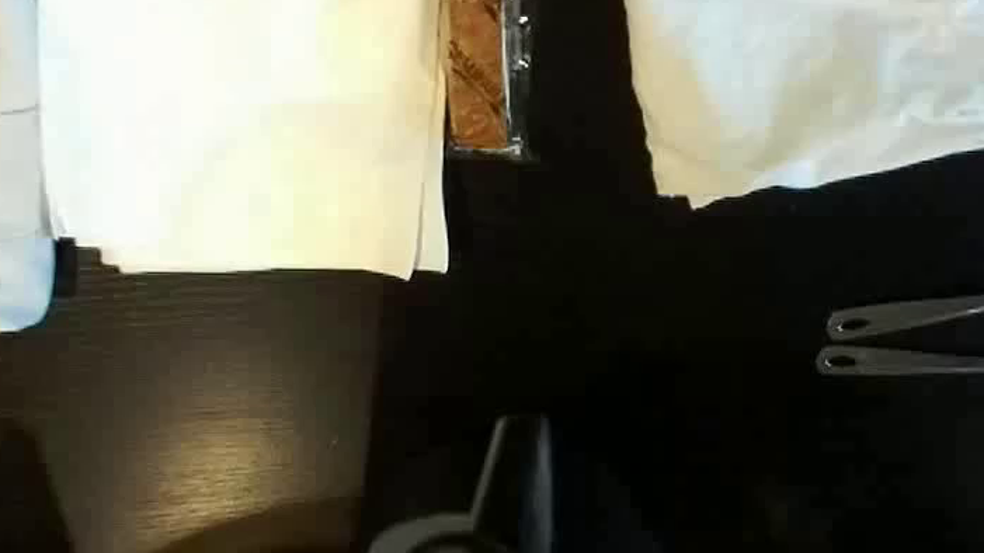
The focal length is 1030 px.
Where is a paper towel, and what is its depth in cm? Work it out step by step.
Pixel: (236, 63)
Edge pixels: (40, 61), (442, 61)
Size in pixels = 442 − 40 = 402 px
Physical size ≈ 16.9 cm
Distance from the camera = focal length × physical size ÷ size in pixels = 1030 × 16.9 ÷ 402 = 43.3 cm
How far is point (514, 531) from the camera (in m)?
0.13
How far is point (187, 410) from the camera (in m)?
0.54
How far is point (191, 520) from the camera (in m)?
0.57
